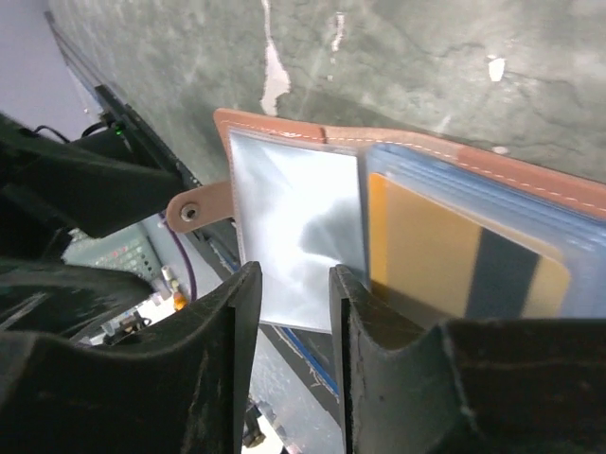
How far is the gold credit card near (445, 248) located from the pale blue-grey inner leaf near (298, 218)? roughly 6.6 cm
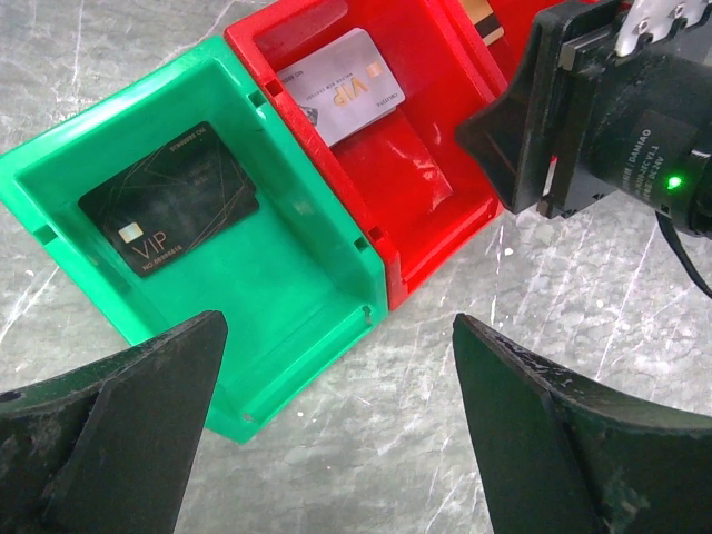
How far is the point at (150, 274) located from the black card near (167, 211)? roughly 3.9 cm
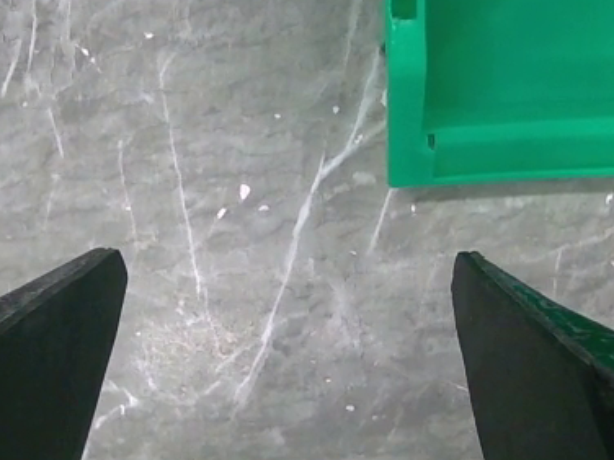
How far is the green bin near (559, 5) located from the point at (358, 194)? roughly 10.4 cm
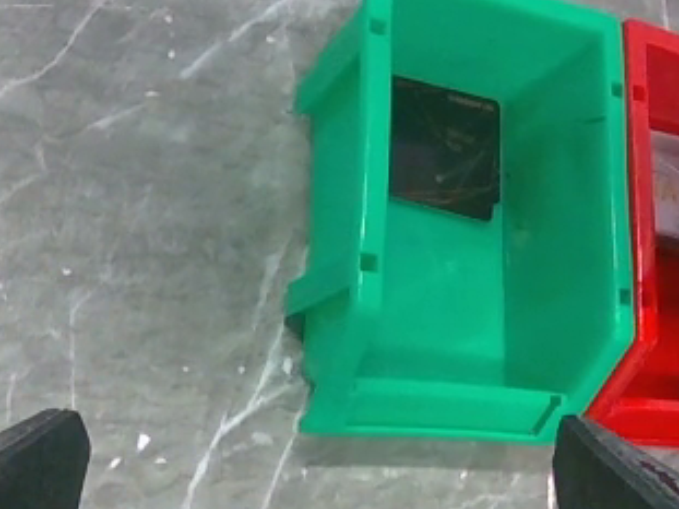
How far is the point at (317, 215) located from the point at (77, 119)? roughly 10.6 cm
